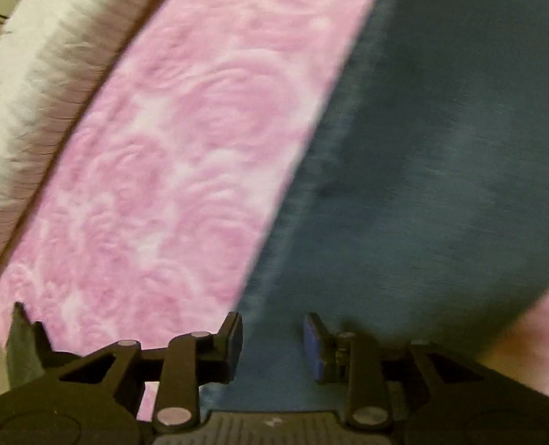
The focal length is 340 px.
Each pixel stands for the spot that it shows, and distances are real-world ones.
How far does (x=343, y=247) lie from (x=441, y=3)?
0.21 m

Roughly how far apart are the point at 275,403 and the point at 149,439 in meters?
0.20

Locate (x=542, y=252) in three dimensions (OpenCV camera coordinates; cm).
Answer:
(16.4, 1.4, 15.6)

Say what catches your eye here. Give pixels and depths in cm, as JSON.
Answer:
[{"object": "jeans", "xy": [458, 155], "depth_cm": 18.6}, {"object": "pink rose bedspread", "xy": [190, 155], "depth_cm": 30.1}]

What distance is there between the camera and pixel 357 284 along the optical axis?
21.2 centimetres

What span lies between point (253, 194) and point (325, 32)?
0.15m

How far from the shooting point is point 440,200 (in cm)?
19.1

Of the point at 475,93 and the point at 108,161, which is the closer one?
the point at 475,93

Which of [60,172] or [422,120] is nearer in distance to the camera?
[422,120]

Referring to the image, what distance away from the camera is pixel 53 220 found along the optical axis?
43.1 centimetres

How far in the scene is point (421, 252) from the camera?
0.639ft

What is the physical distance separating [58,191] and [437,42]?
504 mm

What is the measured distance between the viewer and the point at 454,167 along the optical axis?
18.7cm

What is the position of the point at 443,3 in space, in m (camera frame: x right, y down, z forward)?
(0.128, -0.173, 0.192)

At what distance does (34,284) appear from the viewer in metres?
0.46

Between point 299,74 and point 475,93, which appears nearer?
point 475,93

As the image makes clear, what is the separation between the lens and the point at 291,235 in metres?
0.24

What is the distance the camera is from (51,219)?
433mm
